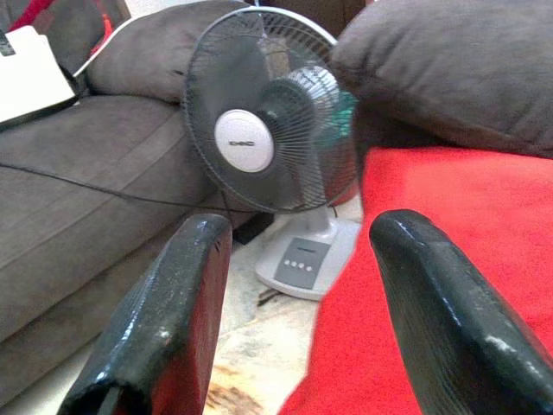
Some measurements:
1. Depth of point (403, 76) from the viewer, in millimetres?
About 301 millimetres.
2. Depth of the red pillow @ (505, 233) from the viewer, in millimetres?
About 243 millimetres.
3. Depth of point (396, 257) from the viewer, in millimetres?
About 87 millimetres.
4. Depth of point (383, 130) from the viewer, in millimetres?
About 368 millimetres.
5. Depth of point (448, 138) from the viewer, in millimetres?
About 303 millimetres.
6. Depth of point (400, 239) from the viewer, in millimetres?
About 85 millimetres.
